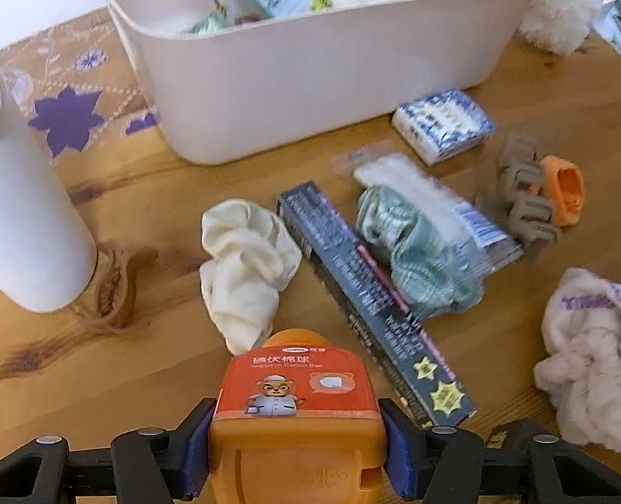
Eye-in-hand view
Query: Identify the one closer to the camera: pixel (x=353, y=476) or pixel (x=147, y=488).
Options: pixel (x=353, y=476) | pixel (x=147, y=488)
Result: pixel (x=147, y=488)
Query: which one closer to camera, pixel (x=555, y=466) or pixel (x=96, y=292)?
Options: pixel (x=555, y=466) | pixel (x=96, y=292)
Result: pixel (x=555, y=466)
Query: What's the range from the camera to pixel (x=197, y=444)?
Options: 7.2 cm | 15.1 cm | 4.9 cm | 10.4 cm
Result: 10.4 cm
